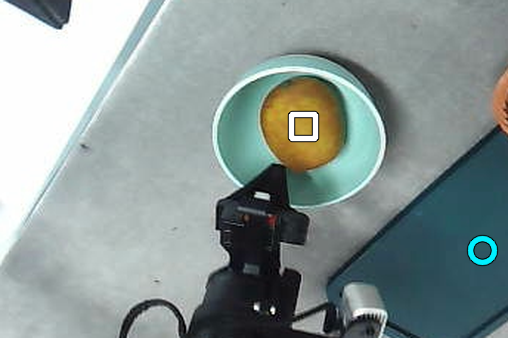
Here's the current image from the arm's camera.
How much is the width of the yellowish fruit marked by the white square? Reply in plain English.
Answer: Just about 0.059 meters.
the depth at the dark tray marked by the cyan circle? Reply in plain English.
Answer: The dark tray marked by the cyan circle sits about 0.591 meters away.
